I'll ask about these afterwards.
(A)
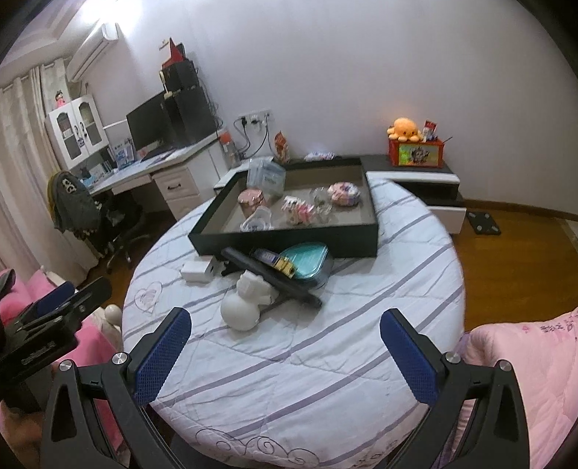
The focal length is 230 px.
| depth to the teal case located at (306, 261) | 26.8 centimeters |
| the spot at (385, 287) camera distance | 24.7 centimeters |
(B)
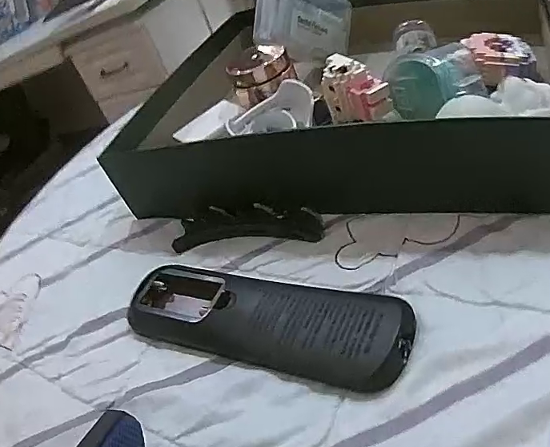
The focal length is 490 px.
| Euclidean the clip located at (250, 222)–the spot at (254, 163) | 3.5 centimeters |
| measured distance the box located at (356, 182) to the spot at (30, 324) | 22.3 centimeters |
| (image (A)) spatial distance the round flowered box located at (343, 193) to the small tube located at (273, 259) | 19.0 centimeters |
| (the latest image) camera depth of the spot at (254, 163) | 26.1 centimeters |
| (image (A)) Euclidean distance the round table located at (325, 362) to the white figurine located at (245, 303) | 10.7 centimeters |
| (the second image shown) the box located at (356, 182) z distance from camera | 24.8 centimeters |
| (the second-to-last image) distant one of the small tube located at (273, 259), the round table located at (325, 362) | the small tube |
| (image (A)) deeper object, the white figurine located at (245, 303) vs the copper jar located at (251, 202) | the copper jar |
